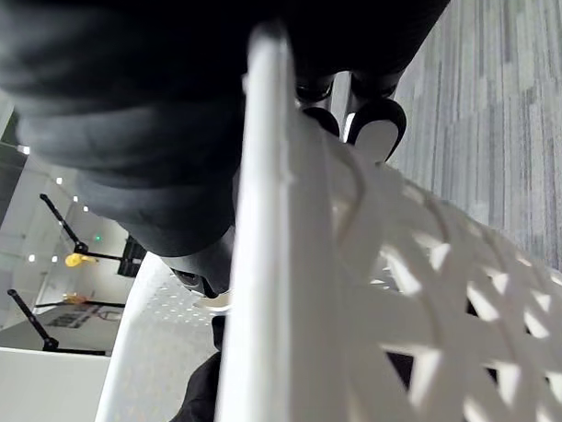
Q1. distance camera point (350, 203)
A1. I'd estimate 69 millimetres.

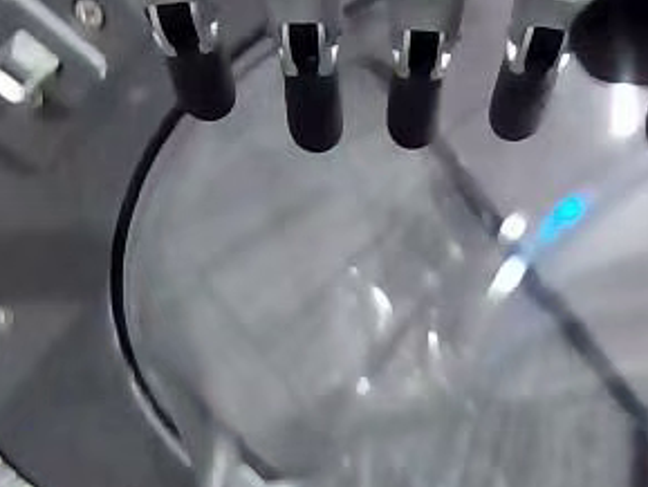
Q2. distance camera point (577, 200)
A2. I'd estimate 211 millimetres.

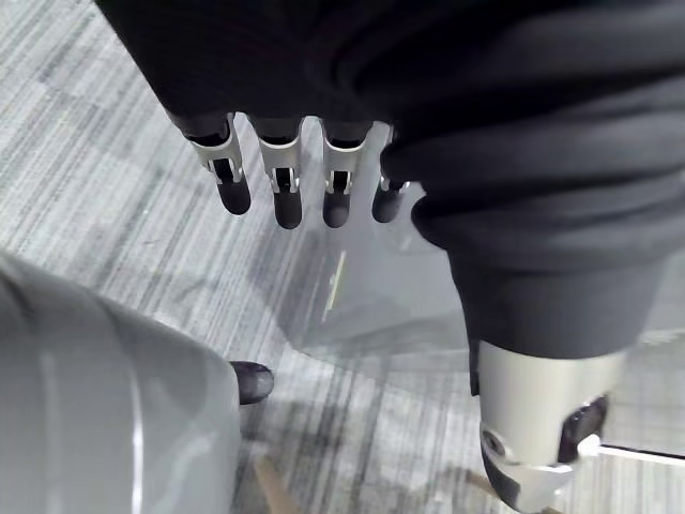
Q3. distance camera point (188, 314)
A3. I'd estimate 508 millimetres.

